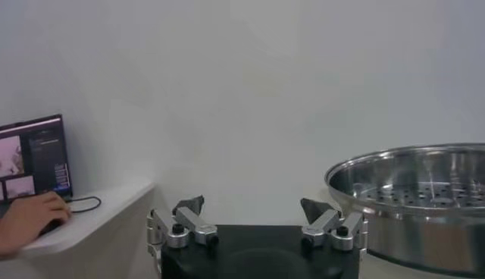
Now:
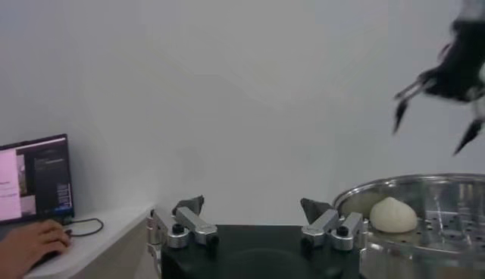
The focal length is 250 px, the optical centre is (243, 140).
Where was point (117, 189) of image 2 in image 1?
[115, 168]
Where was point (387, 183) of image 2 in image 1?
[382, 156]
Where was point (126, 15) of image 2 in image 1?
out of view
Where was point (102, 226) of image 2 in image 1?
[100, 203]
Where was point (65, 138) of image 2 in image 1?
[60, 118]
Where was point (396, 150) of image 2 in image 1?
[392, 126]
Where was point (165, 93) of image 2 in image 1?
[160, 71]
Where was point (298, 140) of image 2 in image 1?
[295, 117]
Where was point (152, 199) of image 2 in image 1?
[150, 178]
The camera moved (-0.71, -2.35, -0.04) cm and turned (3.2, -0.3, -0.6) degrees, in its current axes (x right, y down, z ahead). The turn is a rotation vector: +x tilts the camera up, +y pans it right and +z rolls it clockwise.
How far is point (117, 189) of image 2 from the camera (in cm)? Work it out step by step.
In image 1: (115, 168)
Lens distortion: small
Corrected for the turn = (115, 168) rotated by (-3.2, 0.3, 0.6) degrees = (115, 181)
Parallax in y = 181 - 189 = -8 px, too small to triangulate
Estimated depth ~ 76.6 cm
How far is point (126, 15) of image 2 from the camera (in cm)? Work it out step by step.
In image 1: out of view, so can't triangulate
Estimated depth ~ 73.0 cm
